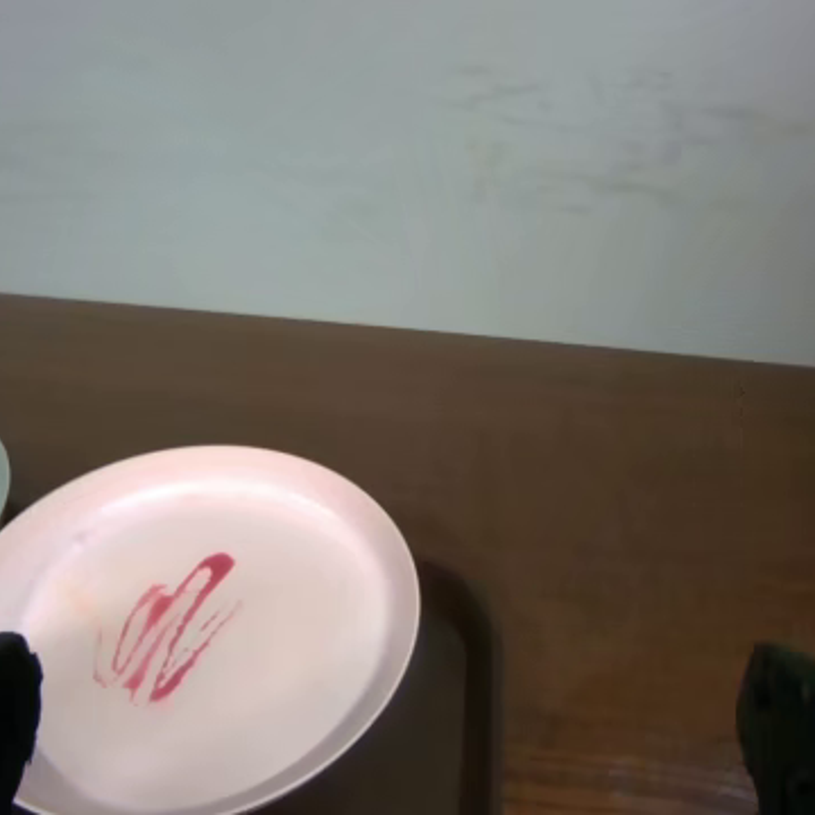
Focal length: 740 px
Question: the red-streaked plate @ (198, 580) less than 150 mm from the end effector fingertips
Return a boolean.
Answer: False

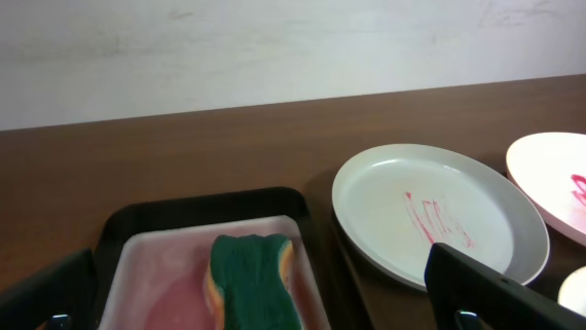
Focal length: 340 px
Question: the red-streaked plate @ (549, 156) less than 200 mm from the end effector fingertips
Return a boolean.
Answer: False

